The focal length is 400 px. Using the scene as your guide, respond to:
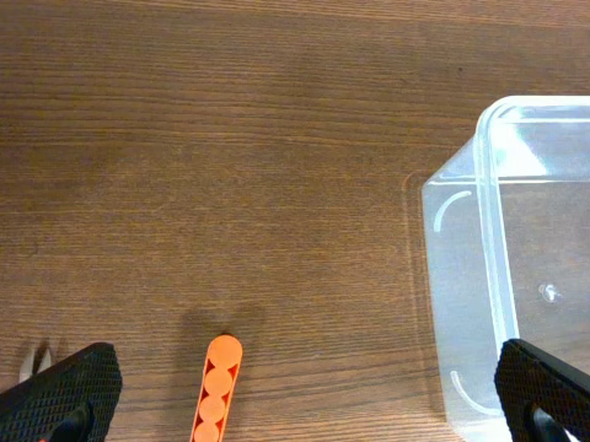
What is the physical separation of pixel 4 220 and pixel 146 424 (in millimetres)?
152

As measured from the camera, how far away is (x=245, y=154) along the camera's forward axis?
0.889 ft

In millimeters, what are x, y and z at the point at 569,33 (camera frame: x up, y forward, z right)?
(153, 313, 224)

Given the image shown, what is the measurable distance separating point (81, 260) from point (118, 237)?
0.025 meters

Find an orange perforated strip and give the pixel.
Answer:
(218, 392)

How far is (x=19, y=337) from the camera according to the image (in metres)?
0.237

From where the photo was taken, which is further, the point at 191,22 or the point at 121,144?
the point at 191,22

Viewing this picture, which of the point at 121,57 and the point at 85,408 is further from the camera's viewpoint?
the point at 121,57

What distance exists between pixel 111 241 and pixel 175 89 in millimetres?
111

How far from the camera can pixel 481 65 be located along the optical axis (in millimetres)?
300

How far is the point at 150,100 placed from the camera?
0.275 m

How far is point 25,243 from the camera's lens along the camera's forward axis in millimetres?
249

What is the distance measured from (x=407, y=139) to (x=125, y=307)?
0.711 ft

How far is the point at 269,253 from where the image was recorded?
0.846ft

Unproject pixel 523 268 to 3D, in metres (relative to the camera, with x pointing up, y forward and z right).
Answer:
(-0.033, 0.267, 0.157)

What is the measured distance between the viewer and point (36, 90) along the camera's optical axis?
270 millimetres

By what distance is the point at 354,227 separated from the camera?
26.5cm
